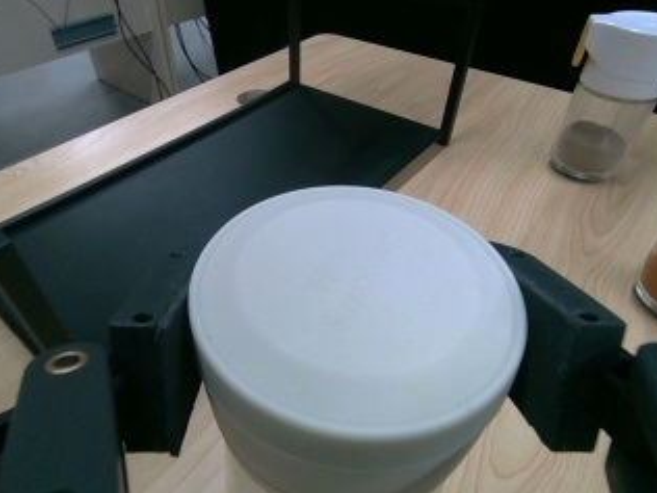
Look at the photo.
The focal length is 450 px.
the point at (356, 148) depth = 18.5 inches.
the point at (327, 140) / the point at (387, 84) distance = 7.7 inches.
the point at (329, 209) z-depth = 3.7 inches.
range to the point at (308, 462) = 2.6 inches.
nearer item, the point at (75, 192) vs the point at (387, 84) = The point at (75, 192).
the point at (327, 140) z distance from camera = 19.0 inches.
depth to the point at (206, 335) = 2.8 inches.
